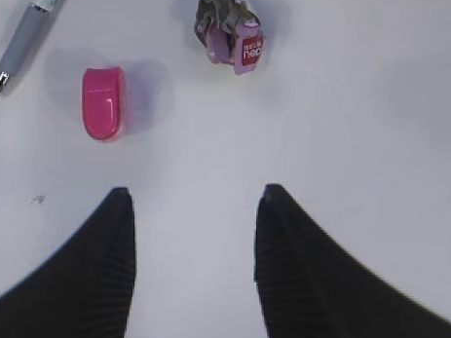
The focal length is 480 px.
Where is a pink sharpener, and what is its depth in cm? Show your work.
Position in the image: (103, 84)
Endpoints: (103, 69), (103, 140)
Apparent size = 140 − 69 = 71 px
Actual size ≈ 3.7 cm
Depth = focal length × actual size / apparent size = 480 × 3.7 / 71 = 25.0 cm
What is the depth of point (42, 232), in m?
0.27
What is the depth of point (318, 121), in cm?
27.6
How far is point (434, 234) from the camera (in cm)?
27.9
